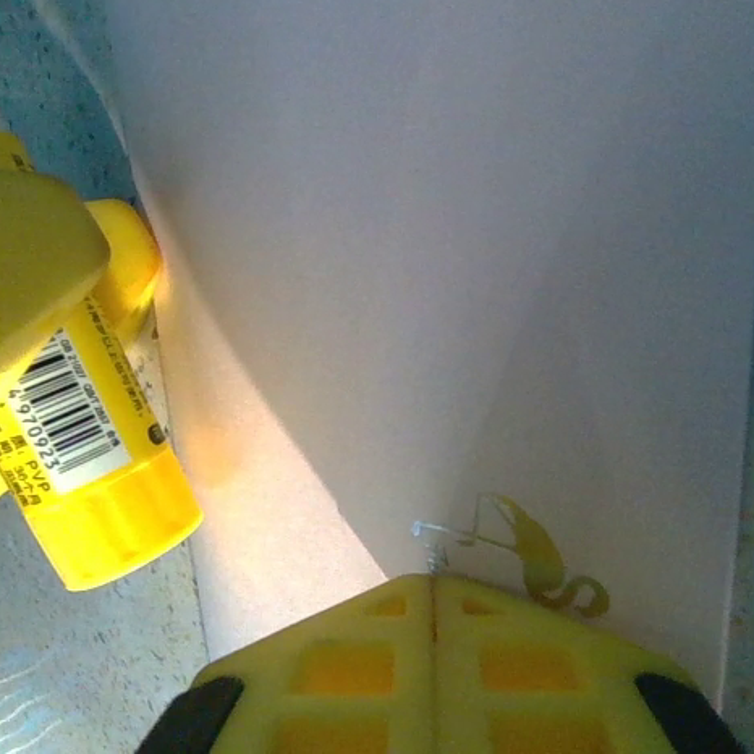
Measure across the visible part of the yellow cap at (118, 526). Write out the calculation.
Physical size ~ 1.6 cm
Endpoints: (99, 482), (137, 568)
Apparent size = sqrt((137 - 99)**2 + (568 - 482)**2) = 94 px
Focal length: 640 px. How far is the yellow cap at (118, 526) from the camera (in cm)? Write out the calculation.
Distance = focal length * physical size / apparent size = 640 * 1.6 / 94 = 10.9 cm
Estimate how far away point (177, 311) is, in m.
0.12
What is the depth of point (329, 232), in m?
0.09
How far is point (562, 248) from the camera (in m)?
0.07
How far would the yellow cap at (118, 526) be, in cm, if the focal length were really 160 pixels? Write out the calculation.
Distance = focal length * physical size / apparent size = 160 * 1.6 / 94 = 2.7 cm
